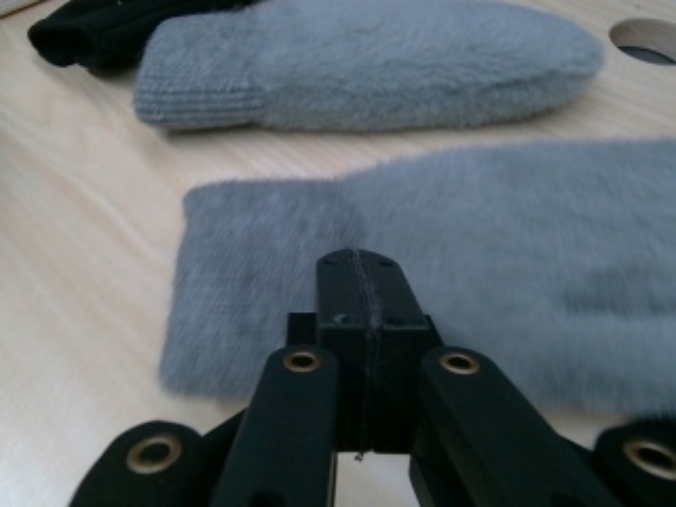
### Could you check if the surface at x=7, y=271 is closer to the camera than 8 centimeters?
No

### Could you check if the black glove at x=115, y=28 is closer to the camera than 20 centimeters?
No

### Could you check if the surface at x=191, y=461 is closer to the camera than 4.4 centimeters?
No

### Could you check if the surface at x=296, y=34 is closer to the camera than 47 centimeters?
Yes

